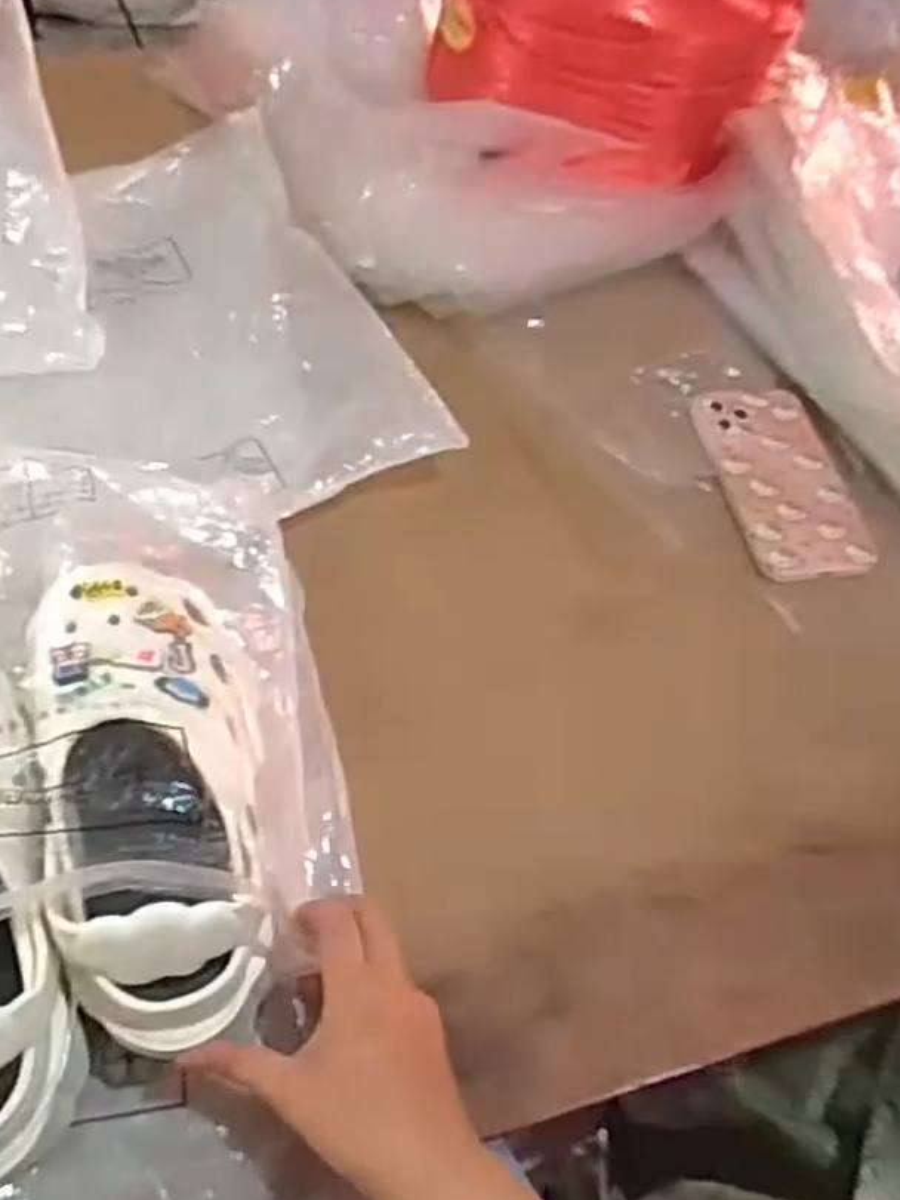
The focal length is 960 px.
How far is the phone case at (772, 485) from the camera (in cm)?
66.7
